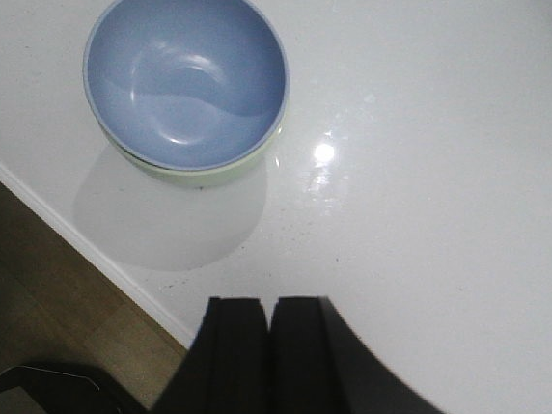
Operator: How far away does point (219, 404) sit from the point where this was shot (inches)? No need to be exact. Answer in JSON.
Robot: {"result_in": 3}
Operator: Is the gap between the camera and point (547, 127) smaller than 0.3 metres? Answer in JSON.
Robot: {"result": false}
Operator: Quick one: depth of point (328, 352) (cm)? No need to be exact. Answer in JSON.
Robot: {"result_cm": 9}
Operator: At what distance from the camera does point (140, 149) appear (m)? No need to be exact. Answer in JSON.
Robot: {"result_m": 0.33}
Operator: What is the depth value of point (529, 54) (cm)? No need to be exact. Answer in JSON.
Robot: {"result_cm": 44}
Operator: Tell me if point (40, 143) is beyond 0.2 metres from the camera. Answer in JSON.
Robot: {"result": true}
